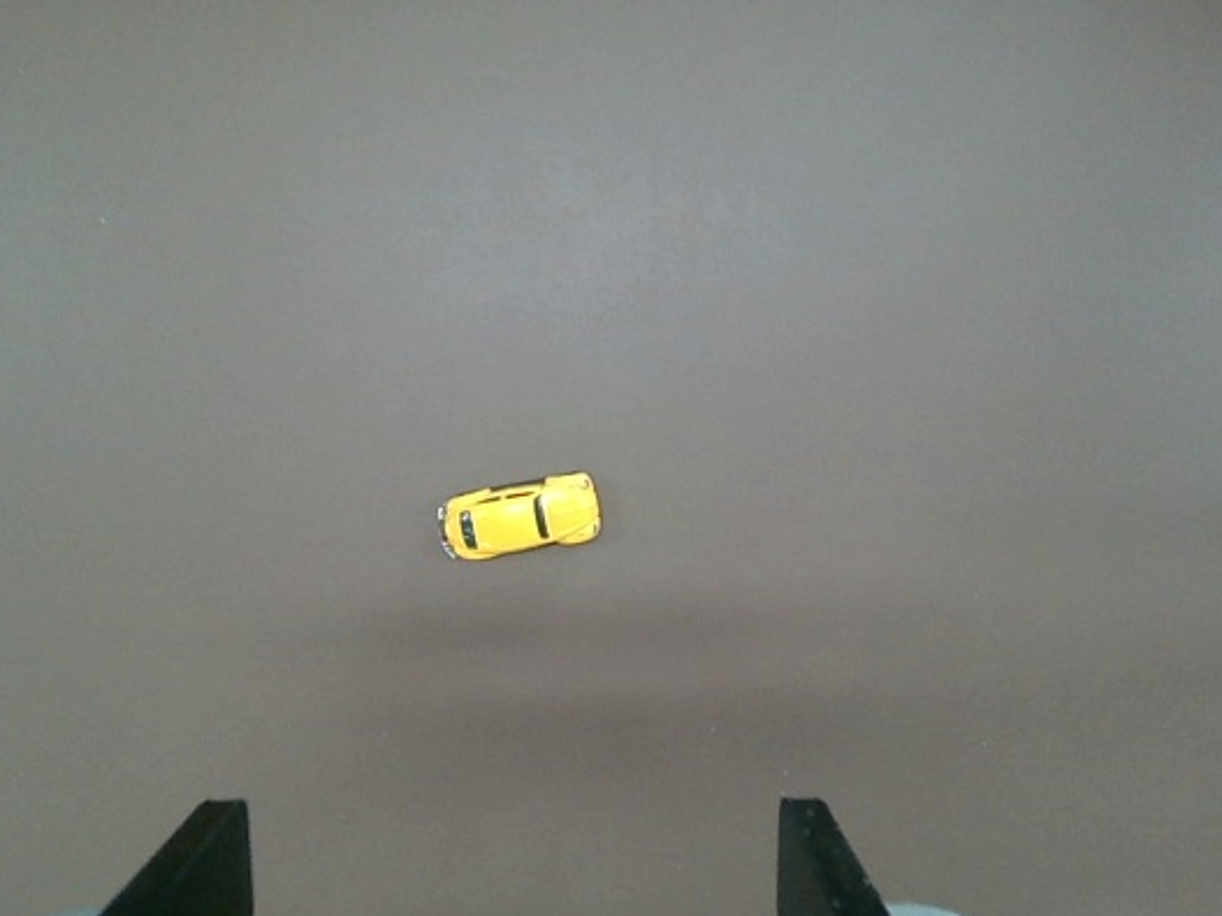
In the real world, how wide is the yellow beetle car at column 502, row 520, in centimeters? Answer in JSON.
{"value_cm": 4.3}
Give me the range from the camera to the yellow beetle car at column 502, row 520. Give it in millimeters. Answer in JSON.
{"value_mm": 597}
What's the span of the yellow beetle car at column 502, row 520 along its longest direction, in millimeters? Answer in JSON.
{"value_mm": 108}
